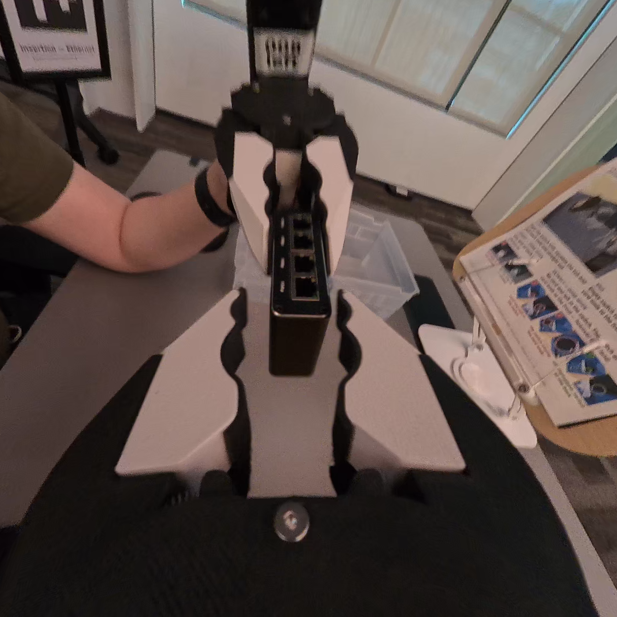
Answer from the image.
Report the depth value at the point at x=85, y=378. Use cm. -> 32.8 cm.
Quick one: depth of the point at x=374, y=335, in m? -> 0.103 m.
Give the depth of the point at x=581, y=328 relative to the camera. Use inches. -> 14.0 in.
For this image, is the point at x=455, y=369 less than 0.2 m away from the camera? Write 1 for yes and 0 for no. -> 0
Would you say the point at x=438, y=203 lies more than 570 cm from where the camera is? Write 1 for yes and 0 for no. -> 0
